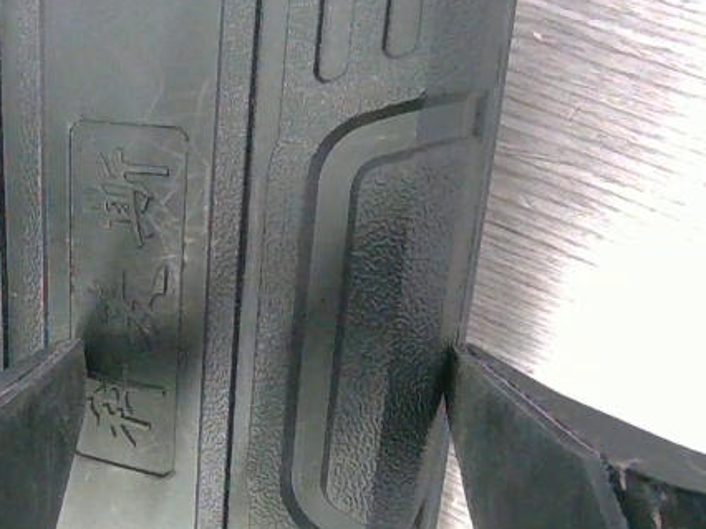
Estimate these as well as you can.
The approach-axis offset between the TCP and the lid seen at (199,123) is 0.021 m.
To grasp the lid seen at (199,123), the jaws have to slide left.
